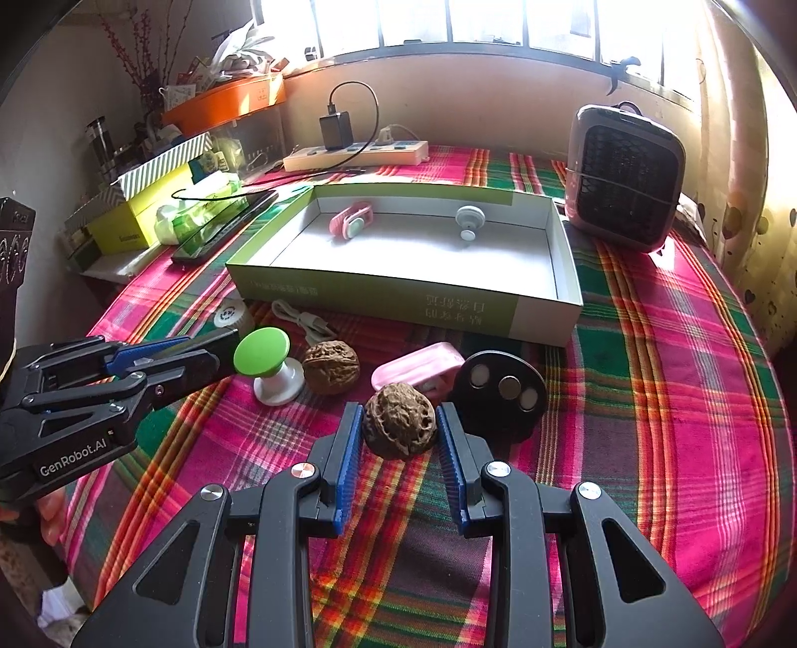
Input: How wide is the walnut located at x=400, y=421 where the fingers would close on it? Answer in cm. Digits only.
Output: 2.8
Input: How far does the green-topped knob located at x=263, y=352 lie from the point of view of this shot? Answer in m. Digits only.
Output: 0.150
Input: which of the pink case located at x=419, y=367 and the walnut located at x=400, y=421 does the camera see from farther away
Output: pink case
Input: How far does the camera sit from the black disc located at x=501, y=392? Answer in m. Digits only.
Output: 0.133
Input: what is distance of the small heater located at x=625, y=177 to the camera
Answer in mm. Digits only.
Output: 187
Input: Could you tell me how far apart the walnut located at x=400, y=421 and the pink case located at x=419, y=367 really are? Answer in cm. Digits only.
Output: 4.3
